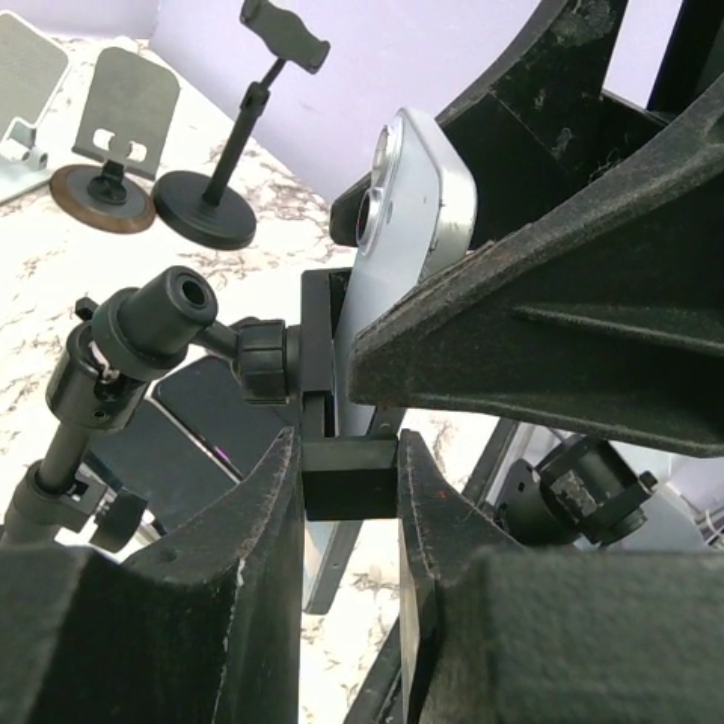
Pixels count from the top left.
Say how far the tool tip is from the phone near (418, 207). In centimetres, please. Roughly is fine. Write numbers in words. Answer: six centimetres
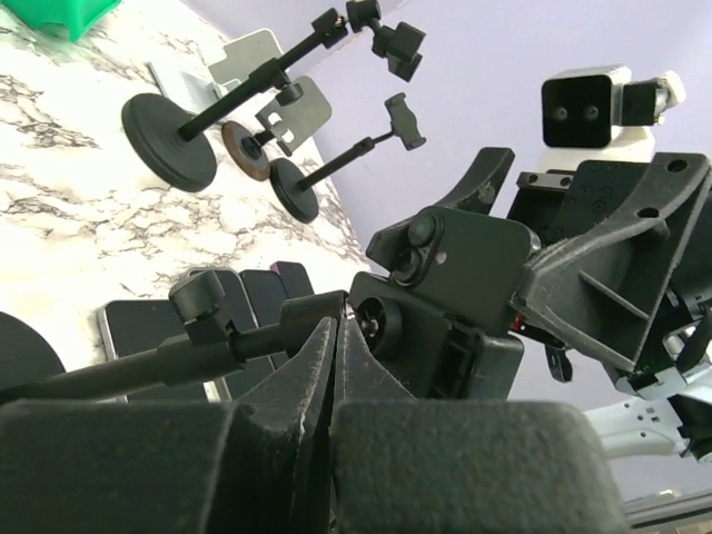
Say how far the tool tip is from the phone near (135, 327). In centimetres, please. Roughly is fine. Write numbers in words. Answer: twenty-three centimetres
